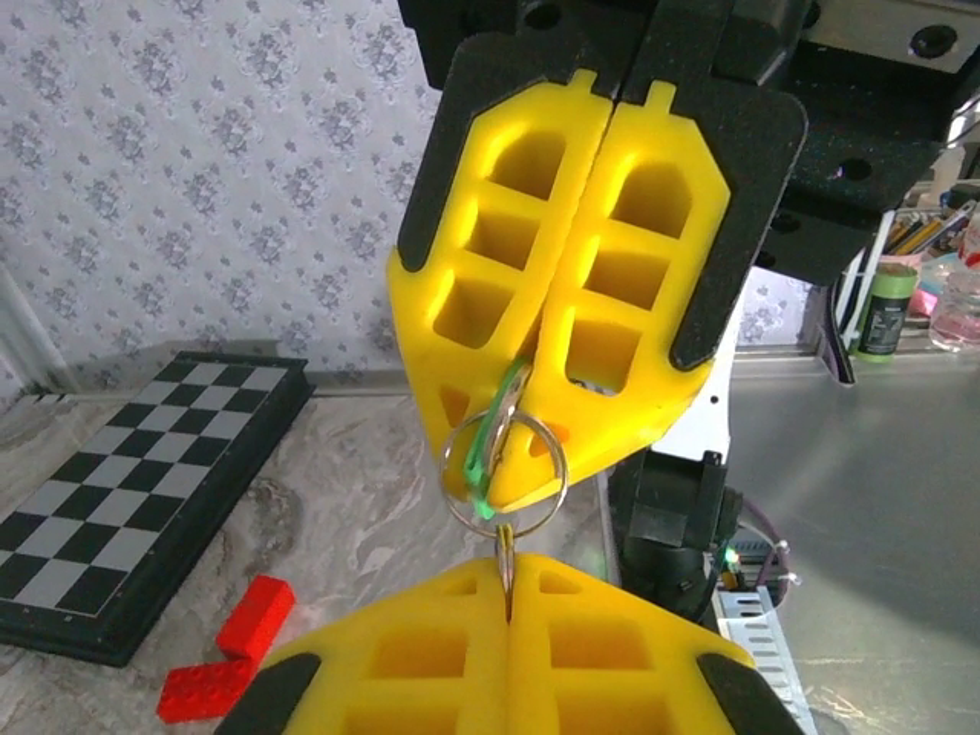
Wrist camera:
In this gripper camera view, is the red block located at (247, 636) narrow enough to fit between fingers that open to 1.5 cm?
no
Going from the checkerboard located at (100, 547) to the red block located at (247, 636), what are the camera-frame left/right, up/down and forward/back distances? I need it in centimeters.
right: 15.3 cm, down: 4.9 cm, back: 6.1 cm
